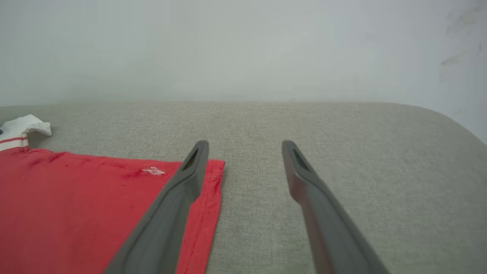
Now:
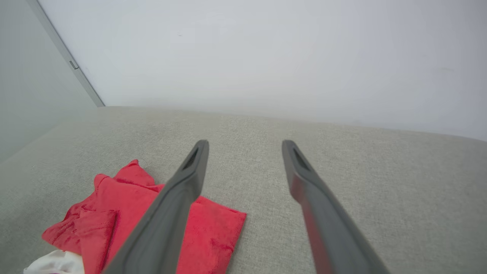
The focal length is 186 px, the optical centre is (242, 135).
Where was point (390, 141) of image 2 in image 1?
[321, 113]
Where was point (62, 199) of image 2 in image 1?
out of view
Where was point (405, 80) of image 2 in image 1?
[332, 49]
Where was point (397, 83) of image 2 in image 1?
[325, 53]
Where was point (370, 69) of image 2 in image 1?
[298, 39]
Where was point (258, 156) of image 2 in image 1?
[163, 149]
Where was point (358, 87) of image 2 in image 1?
[288, 61]
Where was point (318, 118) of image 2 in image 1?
[253, 100]
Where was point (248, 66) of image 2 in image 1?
[162, 41]
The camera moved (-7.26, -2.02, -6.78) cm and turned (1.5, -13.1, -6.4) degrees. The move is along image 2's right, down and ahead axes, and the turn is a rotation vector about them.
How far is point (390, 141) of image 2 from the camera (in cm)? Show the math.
Same point in image 1: (321, 113)
Lens distortion: small
With the camera's turn undone = (321, 113) rotated by (-1.5, 13.1, 6.4) degrees = (379, 128)
Disparity in y = 128 − 141 = -13 px
Pixels from centre = 128 − 135 = -7 px
Depth = (focal length × move down − pixels from centre × move ahead) ÷ disparity = (186 × (-2.02) − (-7) × (-6.78)) ÷ (-13) = (-375.72 − 47.46) ÷ (-13) = -423.18 ÷ (-13) = 32.6 cm
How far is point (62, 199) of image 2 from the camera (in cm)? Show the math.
Same point in image 1: out of view, so can't triangulate
Estimated depth ≈ 29.4 cm
